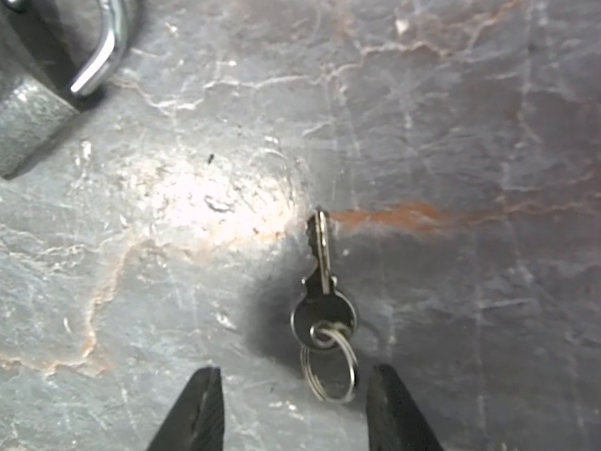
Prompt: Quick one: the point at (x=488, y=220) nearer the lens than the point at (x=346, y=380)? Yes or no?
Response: yes

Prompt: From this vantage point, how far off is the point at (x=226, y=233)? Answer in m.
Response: 0.106 meters

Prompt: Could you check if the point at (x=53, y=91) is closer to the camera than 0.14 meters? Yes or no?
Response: yes

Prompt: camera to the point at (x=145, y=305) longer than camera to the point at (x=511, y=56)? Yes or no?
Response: yes

